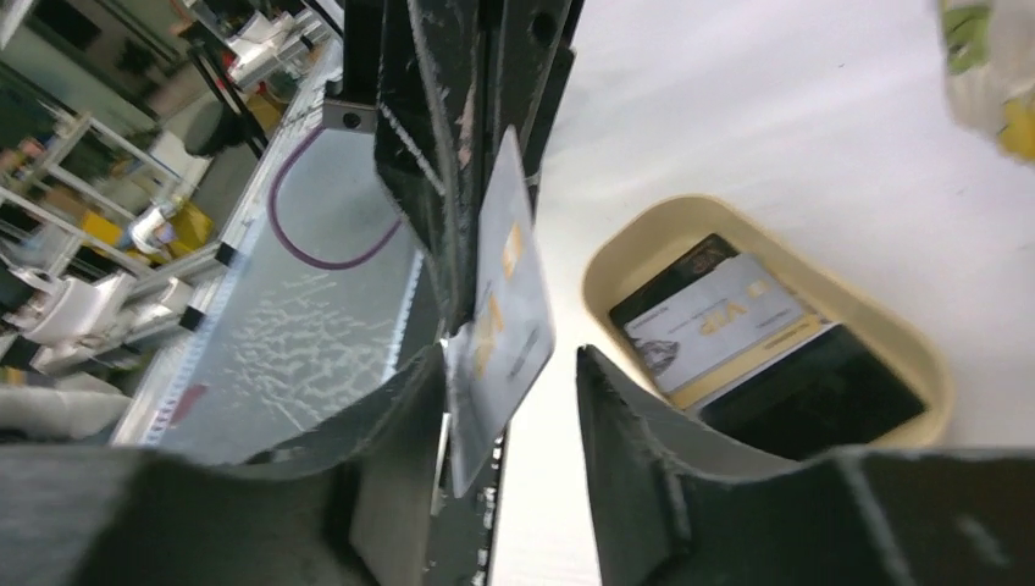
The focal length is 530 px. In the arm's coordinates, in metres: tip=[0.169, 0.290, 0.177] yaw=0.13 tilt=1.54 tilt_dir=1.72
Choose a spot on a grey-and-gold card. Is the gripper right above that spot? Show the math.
Grey-and-gold card: pixel (720, 325)
Going straight down, the gripper lands at: (509, 354)
Gap right in the image ≈ 0.044 m
Gap up in the image ≈ 0.089 m
Image right, in the arm's axes = (cos(yaw), sin(yaw)) = (cos(0.13), sin(0.13)) = (0.992, 0.130)
Image up, in the arm's axes = (-sin(yaw), cos(yaw)) = (-0.130, 0.992)
Move = gap right · image right + gap up · image up = 0.044 · (0.992, 0.130) + 0.089 · (-0.130, 0.992) = (0.032, 0.094) m
Target = tip + move = (0.169, 0.290) + (0.032, 0.094) = (0.201, 0.384) m
Length of the move = √(0.032² + 0.094²) = 0.099 m
Lined up (within 0.02 m)? 0.099 ≥ 0.02, so no
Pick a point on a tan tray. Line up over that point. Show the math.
Tan tray: pixel (625, 259)
Going straight down, the gripper lands at: (509, 354)
Gap right in the image ≈ 0.000 m
Gap up in the image ≈ 0.147 m
Image right, in the arm's axes = (cos(yaw), sin(yaw)) = (cos(0.13), sin(0.13)) = (0.992, 0.130)
Image up, in the arm's axes = (-sin(yaw), cos(yaw)) = (-0.130, 0.992)
Move = gap right · image right + gap up · image up = 0.000 · (0.992, 0.130) + 0.147 · (-0.130, 0.992) = (-0.019, 0.146) m
Target = tip + move = (0.169, 0.290) + (-0.019, 0.146) = (0.150, 0.436) m
Length of the move = √((-0.019)² + 0.146²) = 0.147 m
Lined up to begin with (within 0.02 m)? 0.147 ≥ 0.02, so no
